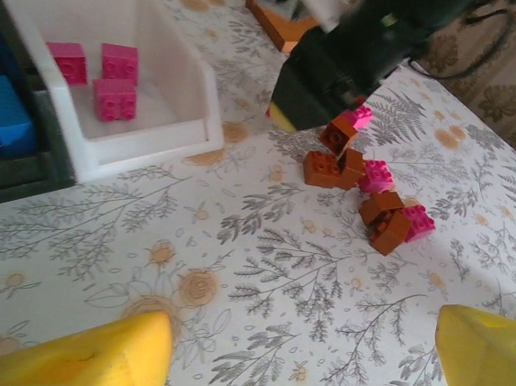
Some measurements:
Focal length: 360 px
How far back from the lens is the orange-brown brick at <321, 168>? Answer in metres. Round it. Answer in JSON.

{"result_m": 0.36}

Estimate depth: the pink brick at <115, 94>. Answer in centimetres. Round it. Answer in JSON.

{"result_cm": 30}

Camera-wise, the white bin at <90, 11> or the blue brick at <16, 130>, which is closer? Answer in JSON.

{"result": "blue brick"}

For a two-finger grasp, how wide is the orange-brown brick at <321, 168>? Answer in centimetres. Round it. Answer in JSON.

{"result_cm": 4}

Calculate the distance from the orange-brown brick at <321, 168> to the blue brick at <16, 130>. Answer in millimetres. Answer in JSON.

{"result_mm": 244}

